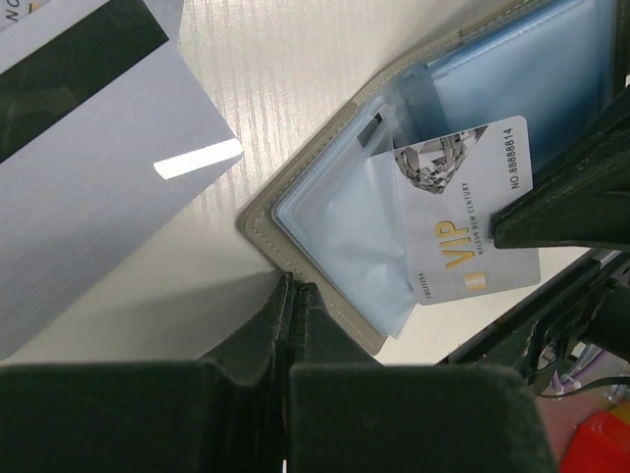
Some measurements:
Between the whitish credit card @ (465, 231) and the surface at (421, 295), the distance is 3.8 cm.
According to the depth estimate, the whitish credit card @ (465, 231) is 15.5 cm from the camera.
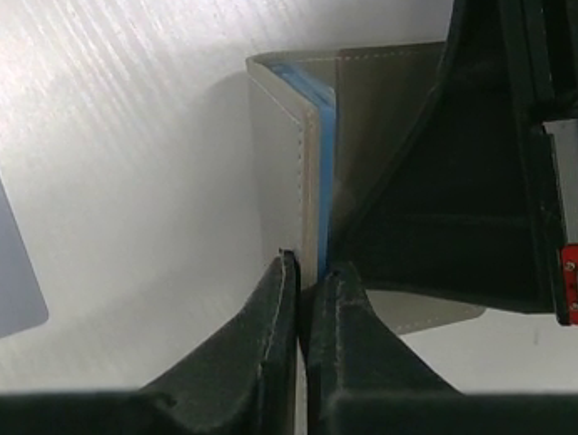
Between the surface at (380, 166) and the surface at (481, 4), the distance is 7.3 cm.
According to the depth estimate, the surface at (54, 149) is 20.2 cm from the camera.
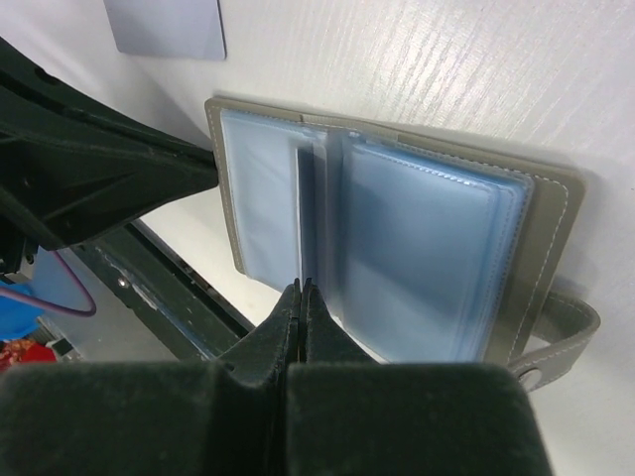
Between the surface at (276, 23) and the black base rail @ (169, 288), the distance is 24.9 cm.
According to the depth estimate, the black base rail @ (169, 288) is 33.1 cm from the camera.
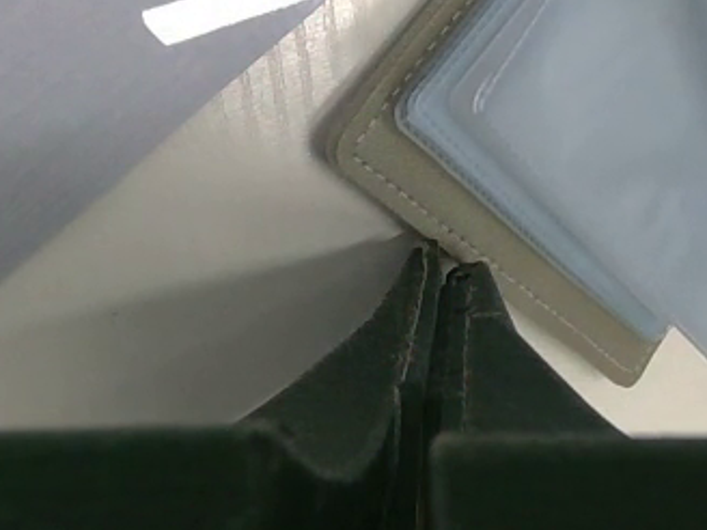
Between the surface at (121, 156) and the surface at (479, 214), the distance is 5.8 cm.
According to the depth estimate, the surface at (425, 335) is 10.7 cm from the camera.
